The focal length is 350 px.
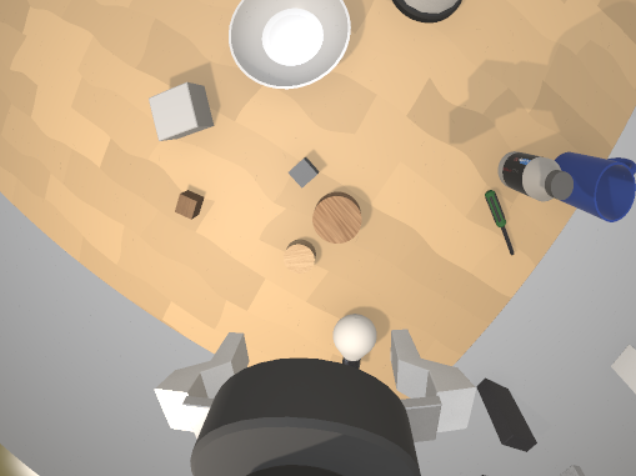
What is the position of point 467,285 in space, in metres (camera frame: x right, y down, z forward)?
(0.209, 0.068, 0.460)

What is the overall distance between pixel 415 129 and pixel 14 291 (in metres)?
2.388

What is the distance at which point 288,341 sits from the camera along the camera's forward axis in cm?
51.0

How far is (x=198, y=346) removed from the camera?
1.562 meters

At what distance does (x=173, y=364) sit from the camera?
1.616m

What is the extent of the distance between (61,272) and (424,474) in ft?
7.767

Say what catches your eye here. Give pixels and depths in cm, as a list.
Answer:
- cube [189,204]: 42.8 cm
- cylinder [336,218]: 41.7 cm
- bottle [535,176]: 31.9 cm
- block [304,173]: 40.5 cm
- bulb [354,337]: 43.5 cm
- bowl [289,31]: 37.3 cm

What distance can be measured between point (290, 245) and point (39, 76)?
0.502m

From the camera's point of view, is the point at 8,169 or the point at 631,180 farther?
the point at 8,169

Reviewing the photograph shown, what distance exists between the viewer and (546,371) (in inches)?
58.43

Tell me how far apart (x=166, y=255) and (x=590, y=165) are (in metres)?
0.570

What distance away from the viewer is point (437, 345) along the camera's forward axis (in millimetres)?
495

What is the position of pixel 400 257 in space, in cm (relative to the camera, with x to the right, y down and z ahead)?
(10.8, 2.7, 45.5)

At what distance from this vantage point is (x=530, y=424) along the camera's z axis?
161.3 cm

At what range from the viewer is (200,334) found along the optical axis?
20.47 inches

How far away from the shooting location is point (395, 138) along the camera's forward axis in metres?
0.408
